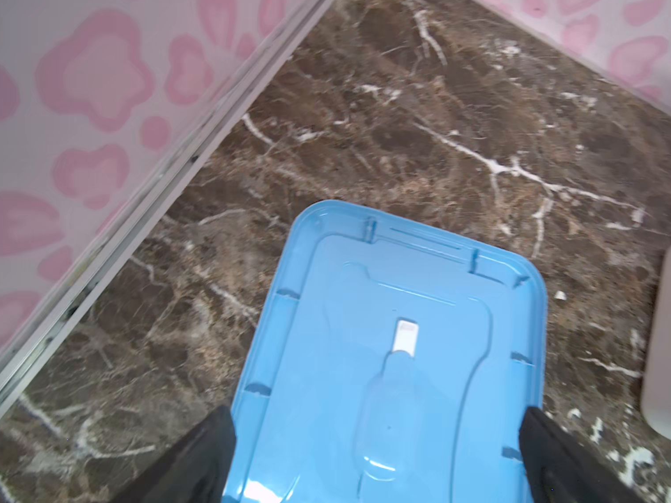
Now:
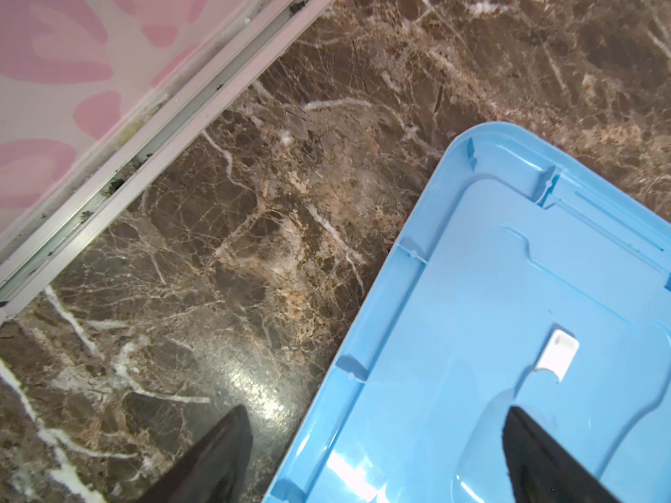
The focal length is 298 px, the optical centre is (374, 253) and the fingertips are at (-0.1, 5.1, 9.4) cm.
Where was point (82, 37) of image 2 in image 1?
[42, 219]
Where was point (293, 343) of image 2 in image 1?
[214, 384]
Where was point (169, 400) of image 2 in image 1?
[122, 456]
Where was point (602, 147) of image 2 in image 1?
[404, 196]
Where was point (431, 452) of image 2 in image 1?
[330, 439]
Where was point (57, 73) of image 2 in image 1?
[24, 246]
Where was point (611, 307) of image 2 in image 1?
[436, 295]
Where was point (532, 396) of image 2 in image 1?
[394, 372]
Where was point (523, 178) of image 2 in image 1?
[354, 229]
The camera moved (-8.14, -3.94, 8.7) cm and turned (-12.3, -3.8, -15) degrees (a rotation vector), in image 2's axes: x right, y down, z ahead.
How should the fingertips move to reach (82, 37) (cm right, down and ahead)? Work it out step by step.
Same point in image 1: (42, 219)
Lens distortion: small, but non-square pixels can throw off triangulation
Estimated depth ≈ 16.2 cm
Right of the camera ≈ -15.9 cm
Down from the camera ≈ -11.1 cm
From the fingertips = (right, down, depth) − fingertips = (-15.9, -11.1, 16.2) − (-0.1, 5.1, 9.4) = (-15.8, -16.2, 6.8) cm
Between the fingers? no
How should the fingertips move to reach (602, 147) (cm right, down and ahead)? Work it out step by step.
Same point in image 1: (404, 196)
Lens distortion: small
Corrected for the turn = (404, 196) rotated by (12.3, 3.8, 15) degrees = (450, 139)
Parallax in x = 450 − 602 = -152 px
Pixels from centre = 450 − 374 = 76 px
Depth = (focal length × move right − pixels from centre × move ahead) / parallax = (298 × (-8.14) − 76 × 8.7) / (-152) = (-2425.72 − 661.2) / (-152) = -3086.92 / (-152) = 20.3 cm
Right of the camera ≈ 15.6 cm
Down from the camera ≈ -6.8 cm
From the fingertips = (right, down, depth) − fingertips = (15.6, -6.8, 20.3) − (-0.1, 5.1, 9.4) = (15.7, -11.9, 10.9) cm
Between the fingers? no
